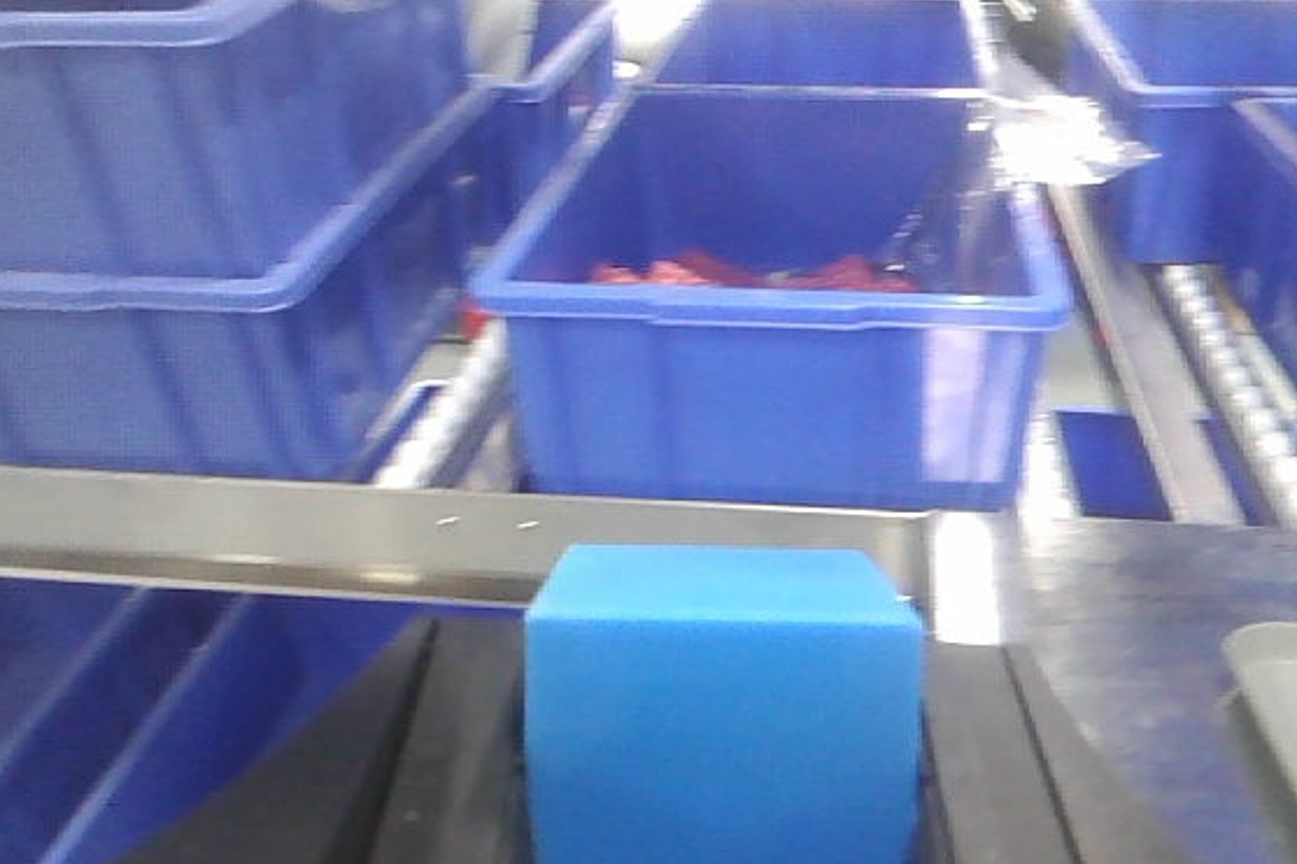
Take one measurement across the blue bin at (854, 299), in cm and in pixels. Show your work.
True size ≈ 33.5 cm
Opposite edges: (476, 284), (1069, 308)
Size in pixels = √((1069 − 476)² + (308 − 284)²) = 593 px
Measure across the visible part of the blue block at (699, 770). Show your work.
True size ≈ 3.4 cm
Opposite edges: (526, 767), (917, 775)
Size in pixels = √((917 − 526)² + (775 − 767)²) = 391 px
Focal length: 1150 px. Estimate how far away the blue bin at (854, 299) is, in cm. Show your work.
Distance from the camera = focal length × true size ÷ size in pixels = 1150 × 33.5 ÷ 593 = 65.0 cm
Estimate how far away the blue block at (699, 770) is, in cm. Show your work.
Distance from the camera = focal length × true size ÷ size in pixels = 1150 × 3.4 ÷ 391 = 10.0 cm
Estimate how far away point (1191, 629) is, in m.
0.573
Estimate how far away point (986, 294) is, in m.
0.824
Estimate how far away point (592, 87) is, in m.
1.252
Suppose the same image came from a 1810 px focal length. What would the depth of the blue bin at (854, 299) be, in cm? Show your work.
Distance from the camera = focal length × true size ÷ size in pixels = 1810 × 33.5 ÷ 593 = 102.3 cm
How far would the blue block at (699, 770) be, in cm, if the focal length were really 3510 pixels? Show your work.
Distance from the camera = focal length × true size ÷ size in pixels = 3510 × 3.4 ÷ 391 = 30.5 cm
